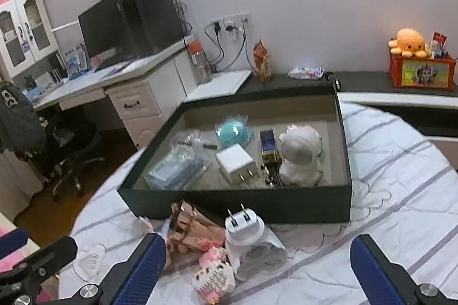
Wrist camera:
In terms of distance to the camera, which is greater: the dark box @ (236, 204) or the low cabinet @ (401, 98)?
the low cabinet
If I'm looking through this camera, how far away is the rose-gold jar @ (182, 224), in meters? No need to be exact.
0.25 meters
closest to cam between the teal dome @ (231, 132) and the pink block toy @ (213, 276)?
the pink block toy
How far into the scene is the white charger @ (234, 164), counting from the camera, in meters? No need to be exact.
0.34 meters
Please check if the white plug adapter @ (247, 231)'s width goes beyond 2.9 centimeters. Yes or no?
yes
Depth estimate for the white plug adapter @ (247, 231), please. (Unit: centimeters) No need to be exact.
23 centimeters
